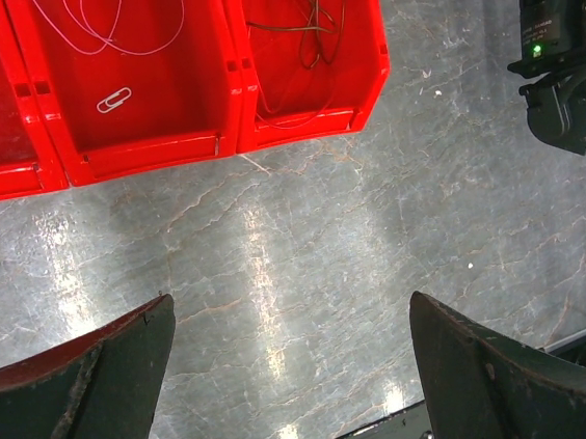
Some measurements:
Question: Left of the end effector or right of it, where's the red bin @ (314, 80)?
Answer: right

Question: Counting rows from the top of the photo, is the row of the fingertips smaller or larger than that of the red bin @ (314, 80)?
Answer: larger

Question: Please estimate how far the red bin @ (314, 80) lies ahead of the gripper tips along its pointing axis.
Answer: 272 millimetres

